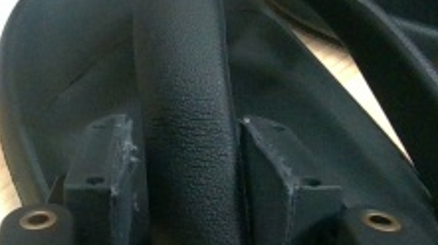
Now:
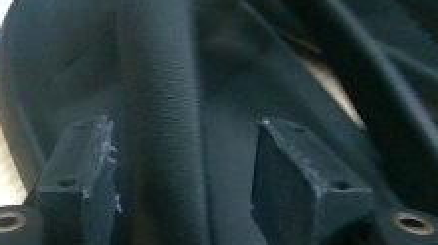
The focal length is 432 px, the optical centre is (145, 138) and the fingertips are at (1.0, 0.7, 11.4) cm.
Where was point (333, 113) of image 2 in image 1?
[367, 130]
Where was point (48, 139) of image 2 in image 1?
[53, 164]
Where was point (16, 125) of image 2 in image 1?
[18, 148]
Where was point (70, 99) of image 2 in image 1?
[77, 119]
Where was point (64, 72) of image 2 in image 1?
[70, 89]
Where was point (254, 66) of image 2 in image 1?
[281, 80]
